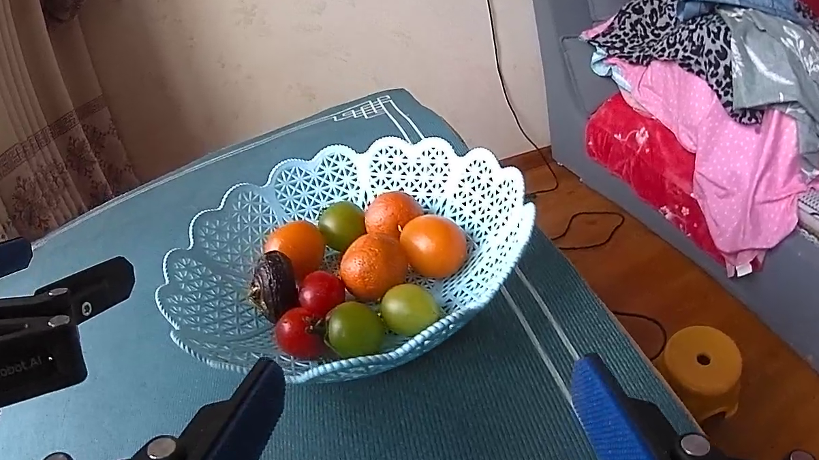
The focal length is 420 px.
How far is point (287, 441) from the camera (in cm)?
18.0
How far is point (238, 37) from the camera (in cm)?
123.2
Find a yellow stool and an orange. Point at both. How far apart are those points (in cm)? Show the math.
Yellow stool: pixel (698, 361), depth ~ 74.3 cm
Orange: pixel (433, 244), depth ~ 23.3 cm
Offset in the image plane ~ 63.0 cm
Depth offset = 74.3 - 23.3 = 51.0 cm
Straight-line distance = sqrt(offset in the image plane**2 + depth offset**2) = sqrt(63.0**2 + 51.0**2) = 81.1 cm
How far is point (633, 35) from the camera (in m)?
1.191
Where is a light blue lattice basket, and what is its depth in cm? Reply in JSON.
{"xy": [202, 293], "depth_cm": 21.7}
